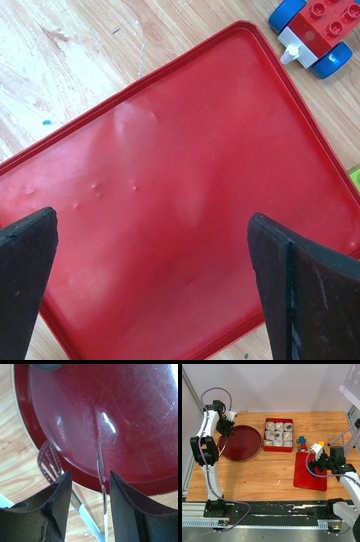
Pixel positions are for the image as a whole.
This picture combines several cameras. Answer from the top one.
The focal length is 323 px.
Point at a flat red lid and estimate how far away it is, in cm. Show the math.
Location: (180, 225)
Opposite edges: (105, 100), (247, 332)
Size in pixels = √((247 - 105)² + (332 - 100)²) = 272 px
Actual size ≈ 20.4 cm
Distance = focal length × actual size / size in pixels = 323 × 20.4 / 272 = 24.2 cm
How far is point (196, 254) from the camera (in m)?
0.243
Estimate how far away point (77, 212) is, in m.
0.242
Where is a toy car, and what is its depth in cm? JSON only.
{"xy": [330, 26], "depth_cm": 20.0}
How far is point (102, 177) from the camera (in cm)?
24.3
